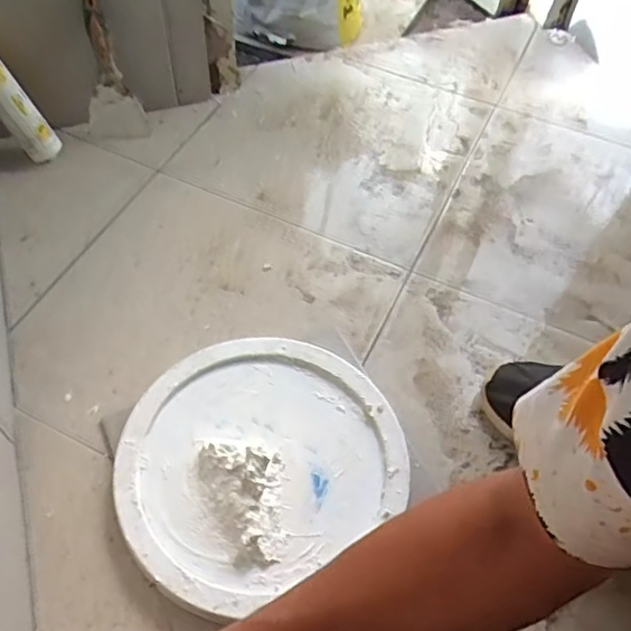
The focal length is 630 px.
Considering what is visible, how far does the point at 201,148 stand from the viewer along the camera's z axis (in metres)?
1.020

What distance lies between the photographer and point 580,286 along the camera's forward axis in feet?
2.845

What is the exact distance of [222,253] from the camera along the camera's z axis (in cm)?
86.4

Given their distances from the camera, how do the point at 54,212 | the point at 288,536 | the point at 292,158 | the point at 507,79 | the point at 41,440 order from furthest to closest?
the point at 507,79, the point at 292,158, the point at 54,212, the point at 41,440, the point at 288,536

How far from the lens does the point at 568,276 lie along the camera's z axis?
869 mm

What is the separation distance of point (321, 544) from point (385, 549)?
0.801ft

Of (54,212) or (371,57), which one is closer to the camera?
(54,212)

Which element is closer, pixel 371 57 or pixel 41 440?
pixel 41 440

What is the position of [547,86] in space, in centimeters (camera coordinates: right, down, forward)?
(43.1, -42.5, 118.8)

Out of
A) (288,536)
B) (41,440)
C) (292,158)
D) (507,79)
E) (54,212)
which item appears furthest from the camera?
(507,79)

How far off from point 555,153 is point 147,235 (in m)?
0.673

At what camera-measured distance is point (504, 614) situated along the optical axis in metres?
0.381

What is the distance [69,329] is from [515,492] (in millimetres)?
603

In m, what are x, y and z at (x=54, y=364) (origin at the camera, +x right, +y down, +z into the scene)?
(-0.317, 0.059, 0.753)

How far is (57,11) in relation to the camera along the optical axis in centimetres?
86.6

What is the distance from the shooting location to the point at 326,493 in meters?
0.656

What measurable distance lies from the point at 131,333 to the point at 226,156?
14.56 inches

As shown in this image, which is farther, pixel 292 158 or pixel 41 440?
pixel 292 158

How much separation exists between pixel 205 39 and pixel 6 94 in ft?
1.026

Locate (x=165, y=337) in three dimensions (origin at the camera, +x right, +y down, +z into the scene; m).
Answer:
(-0.189, 0.027, 0.784)

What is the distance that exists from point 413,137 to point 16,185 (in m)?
0.635

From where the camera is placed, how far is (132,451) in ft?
2.165

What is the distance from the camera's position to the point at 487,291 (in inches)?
33.27
